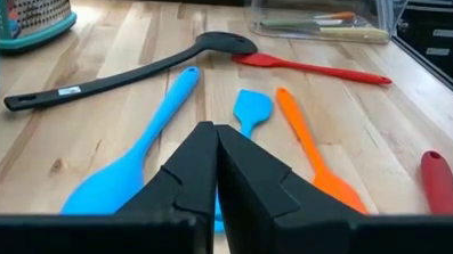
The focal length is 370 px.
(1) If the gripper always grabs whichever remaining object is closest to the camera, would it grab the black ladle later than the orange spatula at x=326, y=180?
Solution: yes
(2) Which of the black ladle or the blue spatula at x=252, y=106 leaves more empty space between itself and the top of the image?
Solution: the blue spatula
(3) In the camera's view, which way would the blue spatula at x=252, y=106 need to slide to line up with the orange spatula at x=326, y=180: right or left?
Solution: right
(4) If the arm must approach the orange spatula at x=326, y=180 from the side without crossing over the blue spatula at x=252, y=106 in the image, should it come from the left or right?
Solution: right
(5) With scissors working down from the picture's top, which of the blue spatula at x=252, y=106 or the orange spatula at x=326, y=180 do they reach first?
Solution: the blue spatula
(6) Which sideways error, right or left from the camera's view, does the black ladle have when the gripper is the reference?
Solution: right
